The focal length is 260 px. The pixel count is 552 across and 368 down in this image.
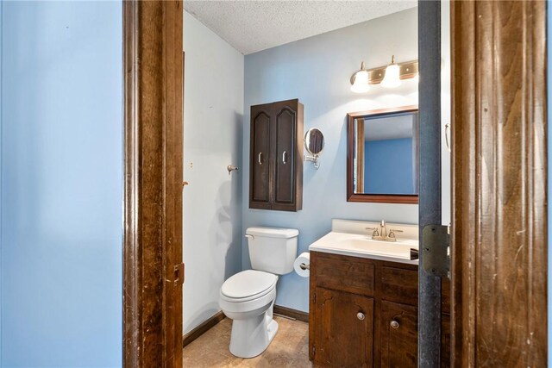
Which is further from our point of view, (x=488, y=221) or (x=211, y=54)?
(x=211, y=54)

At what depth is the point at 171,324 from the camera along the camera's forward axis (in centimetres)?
69

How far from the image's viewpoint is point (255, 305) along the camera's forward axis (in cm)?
177

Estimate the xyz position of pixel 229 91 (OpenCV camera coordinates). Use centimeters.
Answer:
(-42, -84, 239)

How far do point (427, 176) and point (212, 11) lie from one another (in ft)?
6.65

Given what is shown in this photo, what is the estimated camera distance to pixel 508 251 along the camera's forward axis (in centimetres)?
36

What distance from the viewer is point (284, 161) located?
2221 mm

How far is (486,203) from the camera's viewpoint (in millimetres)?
372

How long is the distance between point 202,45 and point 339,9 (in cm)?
106

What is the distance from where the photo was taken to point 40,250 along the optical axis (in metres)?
0.85

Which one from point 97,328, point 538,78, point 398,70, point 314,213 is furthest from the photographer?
point 314,213

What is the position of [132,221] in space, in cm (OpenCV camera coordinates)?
(-34, 9, 62)

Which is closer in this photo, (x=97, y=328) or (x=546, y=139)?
(x=546, y=139)

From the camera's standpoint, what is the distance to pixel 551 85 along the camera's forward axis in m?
0.34

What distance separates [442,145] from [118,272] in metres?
0.79

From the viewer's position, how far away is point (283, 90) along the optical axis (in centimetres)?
237

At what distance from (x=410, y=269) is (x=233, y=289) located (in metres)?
1.14

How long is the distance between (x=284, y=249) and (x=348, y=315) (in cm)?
73

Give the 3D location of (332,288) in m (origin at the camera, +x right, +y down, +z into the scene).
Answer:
(0.34, 0.63, 1.60)

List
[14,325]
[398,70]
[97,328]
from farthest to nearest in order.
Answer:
[398,70] → [14,325] → [97,328]

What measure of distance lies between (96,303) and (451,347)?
817 millimetres

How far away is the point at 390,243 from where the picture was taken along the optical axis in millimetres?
1733

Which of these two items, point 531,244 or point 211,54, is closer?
point 531,244
